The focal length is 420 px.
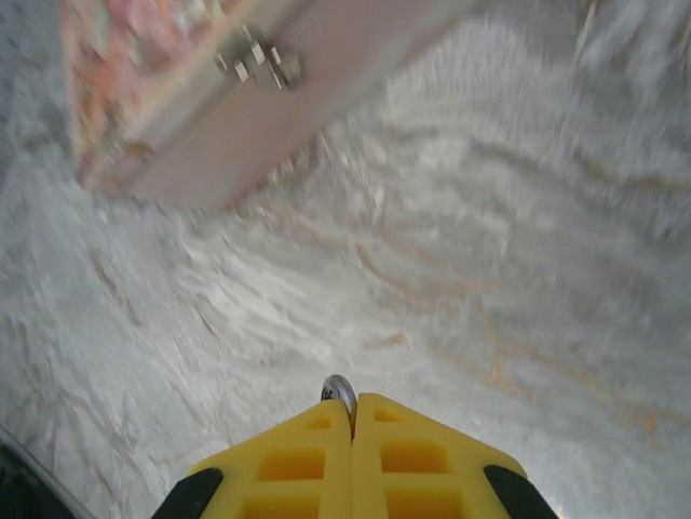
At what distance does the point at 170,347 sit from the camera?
0.306 metres

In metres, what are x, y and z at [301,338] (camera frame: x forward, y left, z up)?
(0.232, 0.025, -0.043)

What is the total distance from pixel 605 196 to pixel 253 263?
0.617 feet

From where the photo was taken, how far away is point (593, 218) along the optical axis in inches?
6.06

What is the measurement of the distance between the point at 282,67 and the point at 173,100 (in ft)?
0.157

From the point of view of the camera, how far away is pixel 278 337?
24.3 cm

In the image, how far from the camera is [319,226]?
0.232 m

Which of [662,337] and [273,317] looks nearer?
[662,337]

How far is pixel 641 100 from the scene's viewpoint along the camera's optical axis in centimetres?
14.8

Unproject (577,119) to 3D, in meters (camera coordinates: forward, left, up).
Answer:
(0.160, -0.088, 0.054)

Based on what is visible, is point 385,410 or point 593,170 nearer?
point 385,410

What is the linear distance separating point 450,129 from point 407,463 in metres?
0.155

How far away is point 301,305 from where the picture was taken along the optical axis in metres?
0.234

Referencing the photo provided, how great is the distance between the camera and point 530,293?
0.165 meters

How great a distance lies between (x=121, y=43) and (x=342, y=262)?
154 millimetres

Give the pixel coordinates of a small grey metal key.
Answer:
[340,390]

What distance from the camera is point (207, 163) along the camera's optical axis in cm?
22.6
